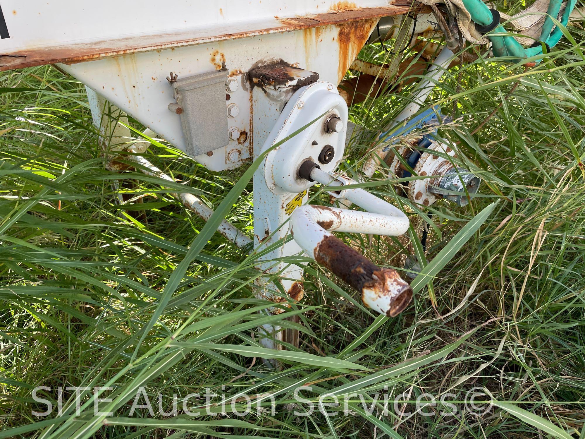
Let me know the depth of the rusted handle end at (365, 277). A rough figure will do.
790 millimetres
teleop here, will the rusted handle end at (365, 277) fit between the pads at 70 millimetres open? True or false?
True
